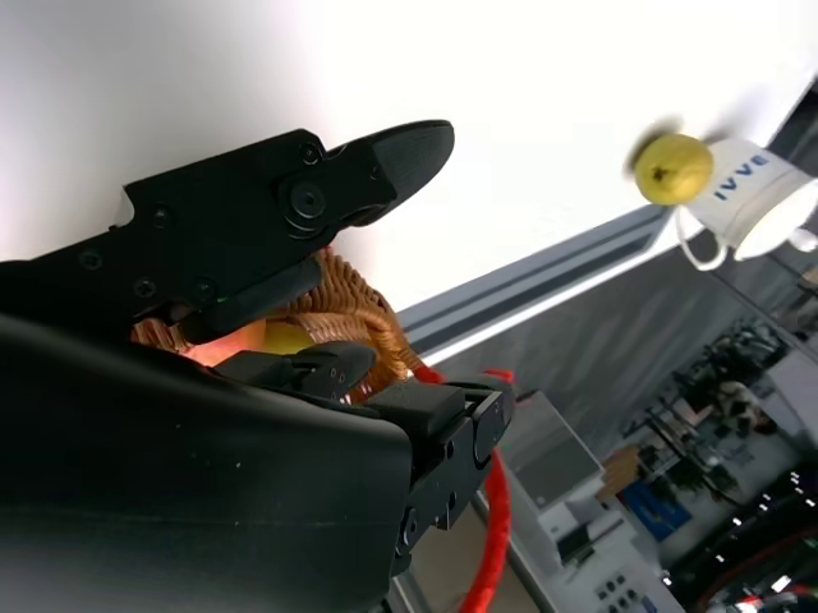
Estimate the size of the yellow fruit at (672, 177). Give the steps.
Actual size ≈ 5.5 cm
Edges: (672, 134), (672, 204)
Apparent size = 204 - 134 = 70 px
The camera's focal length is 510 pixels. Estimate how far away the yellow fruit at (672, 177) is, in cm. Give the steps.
Distance = focal length * actual size / apparent size = 510 * 5.5 / 70 = 40.1 cm
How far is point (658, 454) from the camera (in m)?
4.634
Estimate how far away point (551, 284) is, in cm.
52.6
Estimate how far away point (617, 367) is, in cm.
342.0
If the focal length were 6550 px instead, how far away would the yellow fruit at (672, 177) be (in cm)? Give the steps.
Distance = focal length * actual size / apparent size = 6550 * 5.5 / 70 = 514.6 cm
